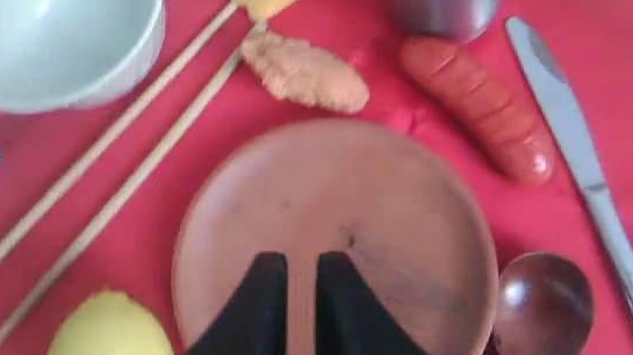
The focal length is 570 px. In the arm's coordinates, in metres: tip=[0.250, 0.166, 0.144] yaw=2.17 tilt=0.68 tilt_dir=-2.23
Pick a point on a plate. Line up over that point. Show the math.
Plate: at (336, 229)
Going straight down, the gripper lands at: (374, 301)
Error right in the image ≈ -0.017 m
Error up in the image ≈ 0.033 m
Image right, in the arm's axes = (cos(yaw), sin(yaw)) = (cos(2.17), sin(2.17)) = (-0.564, 0.826)
Image up, in the arm's axes = (-sin(yaw), cos(yaw)) = (-0.826, -0.564)
Move = error right · image right + error up · image up = -0.017 · (-0.564, 0.826) + 0.033 · (-0.826, -0.564) = (-0.018, -0.033) m
Target = tip + move = (0.250, 0.166) + (-0.018, -0.033) = (0.232, 0.133) m
Distance to move = √((-0.018)² + (-0.033)²) = 0.038 m
Lined up already (within 0.02 m)? 0.038 ≥ 0.02, so no
